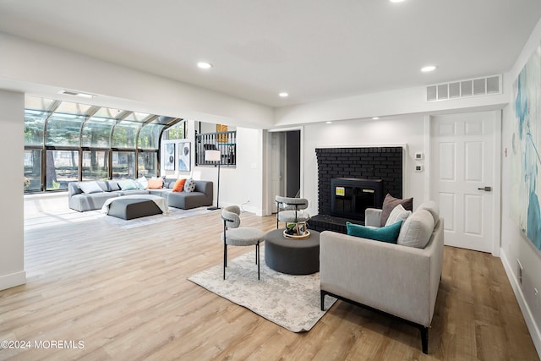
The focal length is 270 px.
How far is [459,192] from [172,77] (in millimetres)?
4664

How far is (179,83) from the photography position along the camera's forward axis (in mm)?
4023

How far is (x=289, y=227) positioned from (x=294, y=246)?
1.16 ft

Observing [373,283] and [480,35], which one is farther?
[480,35]

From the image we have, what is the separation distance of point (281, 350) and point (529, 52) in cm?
340

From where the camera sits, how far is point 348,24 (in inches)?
91.3

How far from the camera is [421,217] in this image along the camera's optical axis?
2.22m

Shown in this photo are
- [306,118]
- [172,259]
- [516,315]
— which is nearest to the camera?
[516,315]

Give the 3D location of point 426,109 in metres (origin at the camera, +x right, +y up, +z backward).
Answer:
(2.37, 1.08, -4.10)

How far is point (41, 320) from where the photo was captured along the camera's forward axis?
2.26m

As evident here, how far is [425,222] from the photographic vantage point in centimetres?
214

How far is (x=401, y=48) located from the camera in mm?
2797

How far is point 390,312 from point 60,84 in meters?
3.83

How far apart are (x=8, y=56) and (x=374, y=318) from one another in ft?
13.5

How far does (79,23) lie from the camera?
2.34 meters

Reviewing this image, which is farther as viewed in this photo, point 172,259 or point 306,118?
point 306,118

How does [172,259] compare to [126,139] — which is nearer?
[172,259]

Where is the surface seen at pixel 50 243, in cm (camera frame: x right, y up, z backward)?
(-353, -102, -433)

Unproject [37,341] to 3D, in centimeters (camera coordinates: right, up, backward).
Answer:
(-174, -120, -202)

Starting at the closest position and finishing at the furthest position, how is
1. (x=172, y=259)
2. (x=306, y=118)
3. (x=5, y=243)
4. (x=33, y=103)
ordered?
(x=5, y=243) < (x=172, y=259) < (x=306, y=118) < (x=33, y=103)

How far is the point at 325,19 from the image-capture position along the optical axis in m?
2.24

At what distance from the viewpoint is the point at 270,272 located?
10.5 ft

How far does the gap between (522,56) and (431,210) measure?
6.20ft
